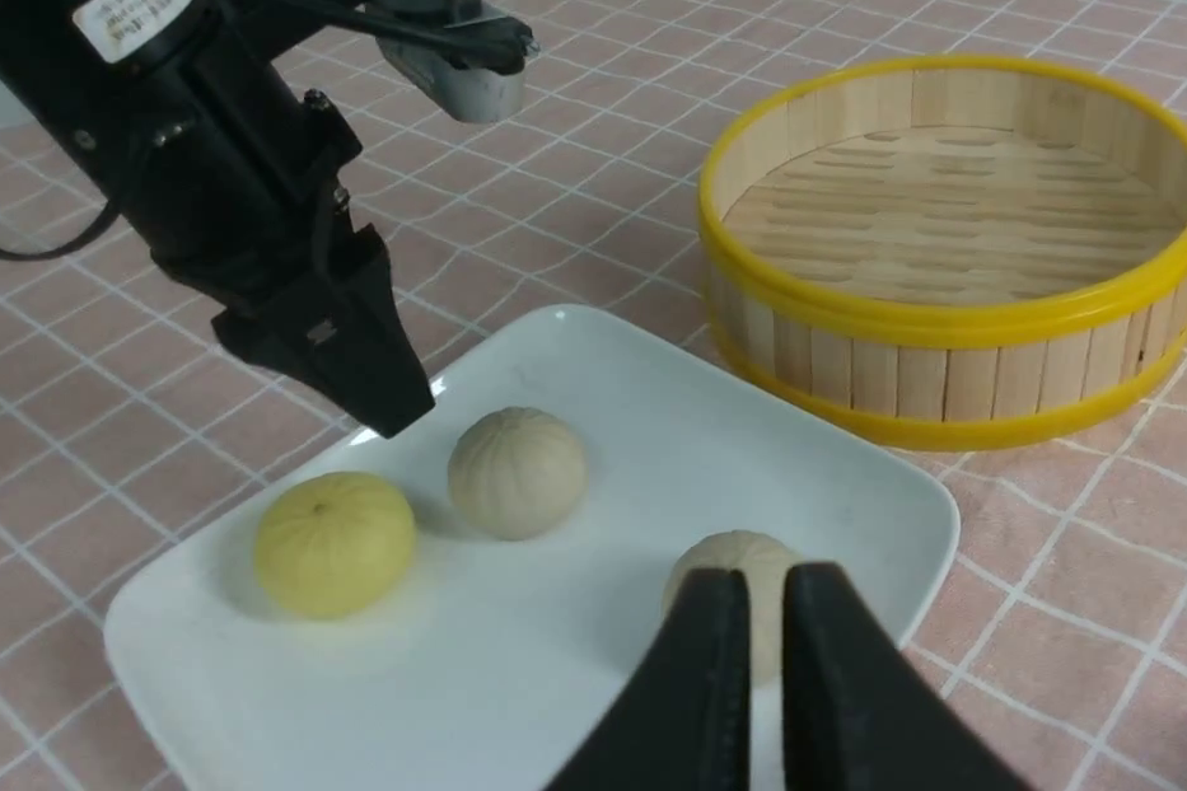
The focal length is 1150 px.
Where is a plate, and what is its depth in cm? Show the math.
Location: (444, 691)
Edges: (136, 711), (839, 429)
Span in the image = √((839 − 136)² + (711 − 429)²) = 757 px
Actual span ≈ 26.4 cm
Distance from the camera = focal length × actual span / span in the image = 1150 × 26.4 / 757 = 40.1 cm
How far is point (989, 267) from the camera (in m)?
0.51
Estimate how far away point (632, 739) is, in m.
0.08
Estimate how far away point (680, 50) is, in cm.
78.7
